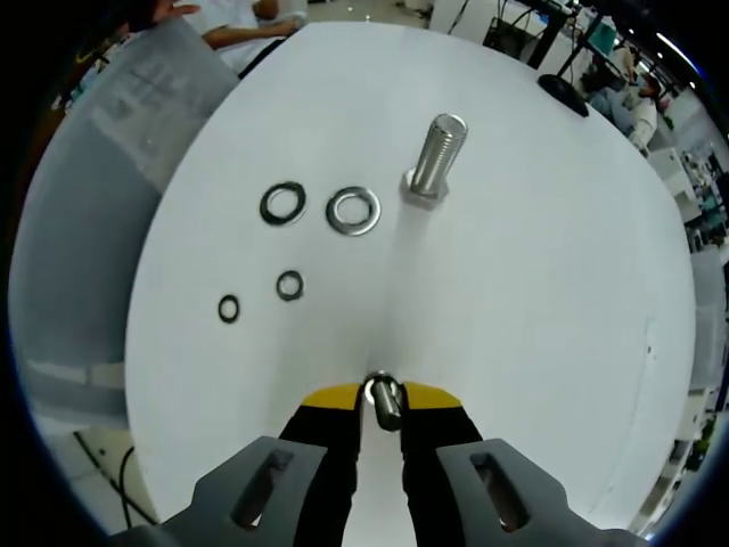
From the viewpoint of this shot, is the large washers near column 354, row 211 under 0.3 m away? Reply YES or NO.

YES

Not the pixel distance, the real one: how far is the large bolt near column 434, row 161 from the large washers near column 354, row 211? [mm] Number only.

61

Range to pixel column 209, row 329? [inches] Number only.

5.3

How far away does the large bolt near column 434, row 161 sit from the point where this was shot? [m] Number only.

0.118

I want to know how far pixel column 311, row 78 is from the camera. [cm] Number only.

19.0

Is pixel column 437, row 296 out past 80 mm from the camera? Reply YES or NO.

YES

